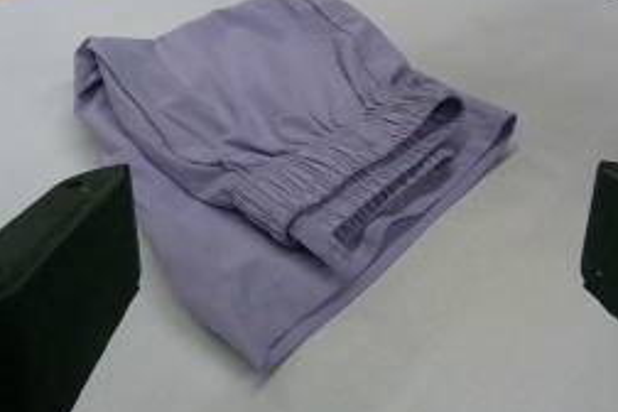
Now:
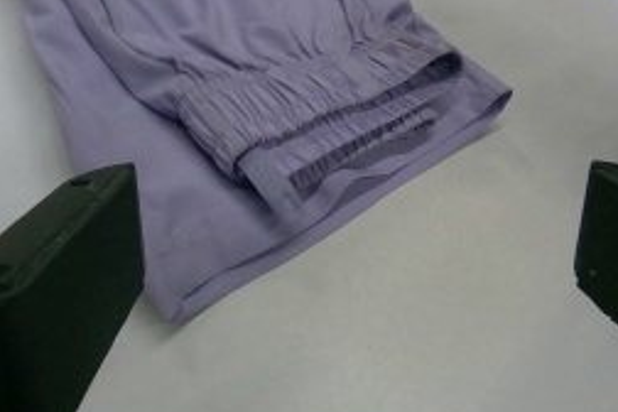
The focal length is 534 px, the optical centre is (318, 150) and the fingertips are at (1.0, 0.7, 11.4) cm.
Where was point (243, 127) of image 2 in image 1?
[287, 201]
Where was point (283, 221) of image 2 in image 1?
[336, 271]
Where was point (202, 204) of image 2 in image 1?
[268, 271]
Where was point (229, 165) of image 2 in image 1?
[282, 234]
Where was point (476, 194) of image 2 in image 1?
[507, 213]
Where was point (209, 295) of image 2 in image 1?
[290, 343]
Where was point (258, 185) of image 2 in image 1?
[309, 244]
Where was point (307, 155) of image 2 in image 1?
[344, 212]
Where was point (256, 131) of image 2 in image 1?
[298, 202]
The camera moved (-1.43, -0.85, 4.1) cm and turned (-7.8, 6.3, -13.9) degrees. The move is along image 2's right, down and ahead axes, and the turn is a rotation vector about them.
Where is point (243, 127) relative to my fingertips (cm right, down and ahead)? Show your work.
In image 1: (287, 201)
Lens distortion: small
Corrected for the turn = (287, 201) rotated by (7.8, -6.3, 13.9) degrees = (225, 113)
Parallax in x = 225 − 243 = -18 px
Pixels from centre = 225 − 318 = -93 px
Depth = (focal length × move right − pixels from centre × move ahead) / parallax = (534 × (-1.43) − (-93) × 4.1) / (-18) = (-763.62 − (-381.3)) / (-18) = -382.32 / (-18) = 21.2 cm
Right of the camera = (x − centre x) × depth / focal length = (243 − 318) × 21.2 / 534 = -3.0 cm
Down from the camera = (y − centre y) × depth / focal length = (127 − 150) × 21.2 / 534 = -0.9 cm
From the fingertips = (right, down, depth) − fingertips = (-3.0, -0.9, 21.2) − (1.0, 0.7, 11.4) = (-4.0, -1.6, 9.8) cm
Between the fingers? no
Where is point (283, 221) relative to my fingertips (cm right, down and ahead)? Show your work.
In image 1: (336, 271)
Lens distortion: small
Corrected for the turn = (336, 271) rotated by (7.8, -6.3, 13.9) degrees = (257, 191)
Parallax in y = 191 − 221 = -30 px
Pixels from centre = 191 − 150 = 41 px
Depth = (focal length × move down − pixels from centre × move ahead) / parallax = (534 × (-0.85) − 41 × 4.1) / (-30) = (-453.9 − 168.1) / (-30) = -622 / (-30) = 20.7 cm
Right of the camera = (x − centre x) × depth / focal length = (283 − 318) × 20.7 / 534 = -1.4 cm
Down from the camera = (y − centre y) × depth / focal length = (221 − 150) × 20.7 / 534 = 2.8 cm
From the fingertips = (right, down, depth) − fingertips = (-1.4, 2.8, 20.7) − (1.0, 0.7, 11.4) = (-2.4, 2.1, 9.3) cm
Between the fingers? no
